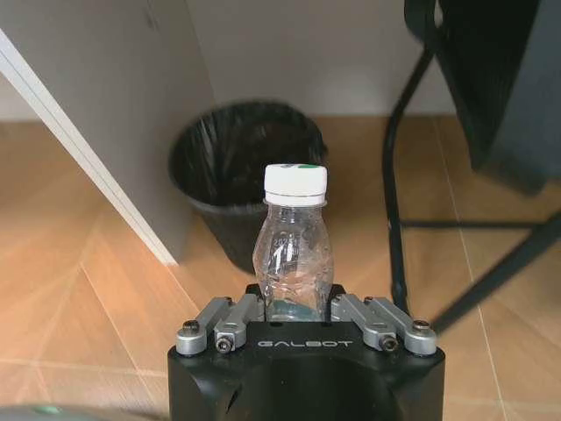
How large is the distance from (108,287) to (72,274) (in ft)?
0.336

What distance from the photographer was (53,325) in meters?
0.686

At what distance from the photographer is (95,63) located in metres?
0.496

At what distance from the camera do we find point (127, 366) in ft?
2.066

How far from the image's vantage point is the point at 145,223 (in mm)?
602

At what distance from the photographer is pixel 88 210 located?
848mm

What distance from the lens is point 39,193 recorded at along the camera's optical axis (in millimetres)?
903

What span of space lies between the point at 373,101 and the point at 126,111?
2.148 ft

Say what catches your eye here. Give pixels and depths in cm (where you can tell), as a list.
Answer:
- clear plastic bottle (294, 254)
- white panel leg (106, 115): 51.9 cm
- black waste bin (235, 167): 70.6 cm

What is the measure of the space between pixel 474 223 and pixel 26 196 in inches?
43.74

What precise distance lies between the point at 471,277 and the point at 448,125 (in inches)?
17.38

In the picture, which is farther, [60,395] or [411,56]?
[411,56]

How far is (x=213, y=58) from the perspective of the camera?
0.880 m

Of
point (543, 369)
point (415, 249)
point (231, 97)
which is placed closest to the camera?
point (543, 369)

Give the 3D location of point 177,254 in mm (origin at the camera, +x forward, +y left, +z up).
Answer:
(727, 208, -88)

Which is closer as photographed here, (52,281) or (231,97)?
(52,281)

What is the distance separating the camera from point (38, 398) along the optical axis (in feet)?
2.015

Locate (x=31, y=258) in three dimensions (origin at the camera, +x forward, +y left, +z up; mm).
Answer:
(785, 563, -103)
